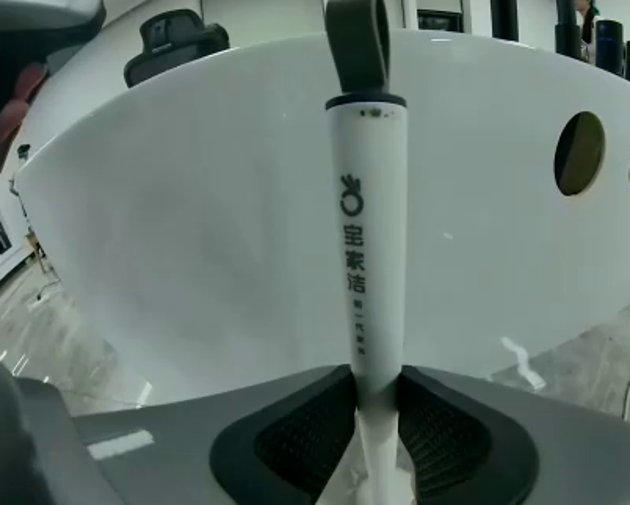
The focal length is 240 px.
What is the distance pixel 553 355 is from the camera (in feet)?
1.054

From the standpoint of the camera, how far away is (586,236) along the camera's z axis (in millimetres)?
201

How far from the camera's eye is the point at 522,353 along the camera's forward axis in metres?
0.323

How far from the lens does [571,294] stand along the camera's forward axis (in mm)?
252

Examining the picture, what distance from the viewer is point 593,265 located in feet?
0.730

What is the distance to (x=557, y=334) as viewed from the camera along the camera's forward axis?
1.005 feet

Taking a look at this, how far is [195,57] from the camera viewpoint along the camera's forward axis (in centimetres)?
83.3

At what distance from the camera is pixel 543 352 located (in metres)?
0.330

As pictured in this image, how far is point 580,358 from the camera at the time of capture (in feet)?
0.954
